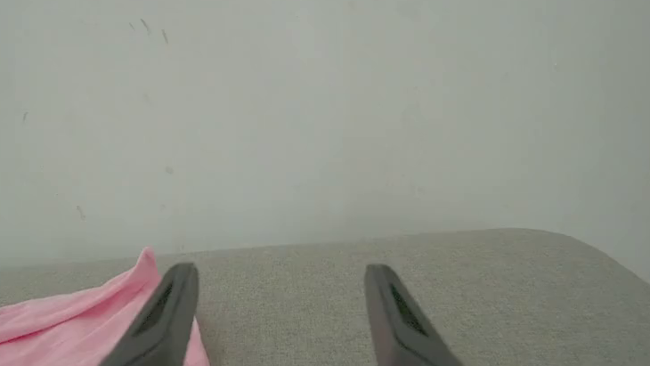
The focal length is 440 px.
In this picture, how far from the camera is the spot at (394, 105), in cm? 53.6 cm.
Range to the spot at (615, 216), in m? 0.635 m.
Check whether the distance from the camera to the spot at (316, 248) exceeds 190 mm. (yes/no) Yes.
